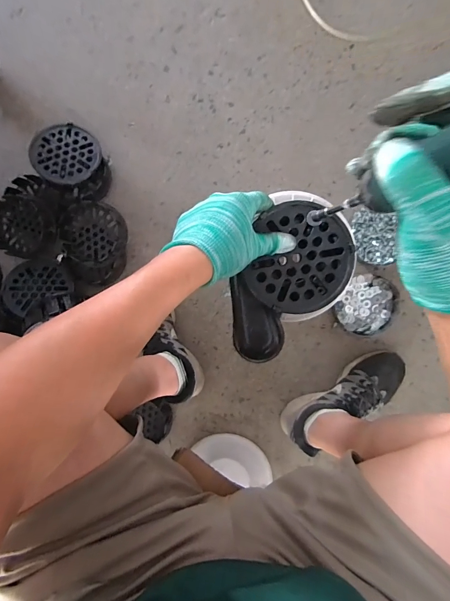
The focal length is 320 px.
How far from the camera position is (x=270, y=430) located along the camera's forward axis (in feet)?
2.420

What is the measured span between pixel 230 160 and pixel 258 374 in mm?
477

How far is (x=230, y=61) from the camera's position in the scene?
647 mm

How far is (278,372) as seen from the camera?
724mm

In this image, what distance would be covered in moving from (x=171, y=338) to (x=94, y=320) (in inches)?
15.87

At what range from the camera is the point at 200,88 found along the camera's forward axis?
0.663 m

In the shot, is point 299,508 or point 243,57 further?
point 243,57

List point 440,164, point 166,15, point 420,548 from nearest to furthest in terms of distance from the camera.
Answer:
1. point 440,164
2. point 420,548
3. point 166,15

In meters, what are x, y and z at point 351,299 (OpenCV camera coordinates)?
(0.275, -0.003, 0.687)

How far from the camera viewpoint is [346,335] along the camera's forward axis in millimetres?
696

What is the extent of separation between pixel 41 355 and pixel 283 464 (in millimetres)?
667

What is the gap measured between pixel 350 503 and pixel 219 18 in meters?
0.862

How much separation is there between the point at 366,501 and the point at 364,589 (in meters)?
0.077

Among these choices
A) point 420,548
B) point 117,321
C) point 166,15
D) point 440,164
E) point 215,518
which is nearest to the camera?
point 440,164

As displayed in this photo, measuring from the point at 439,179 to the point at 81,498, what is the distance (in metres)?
0.397

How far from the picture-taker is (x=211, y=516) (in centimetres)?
39.0

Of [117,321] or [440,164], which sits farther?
[117,321]

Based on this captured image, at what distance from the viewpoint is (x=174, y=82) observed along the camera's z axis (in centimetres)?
66.5

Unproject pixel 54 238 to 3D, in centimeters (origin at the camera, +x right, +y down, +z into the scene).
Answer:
(-35.5, -13.0, 65.8)

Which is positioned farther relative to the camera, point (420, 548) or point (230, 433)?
point (230, 433)

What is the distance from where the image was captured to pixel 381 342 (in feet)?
2.290

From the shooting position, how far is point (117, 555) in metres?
0.317

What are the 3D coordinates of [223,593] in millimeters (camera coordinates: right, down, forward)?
(-1, 246, 266)
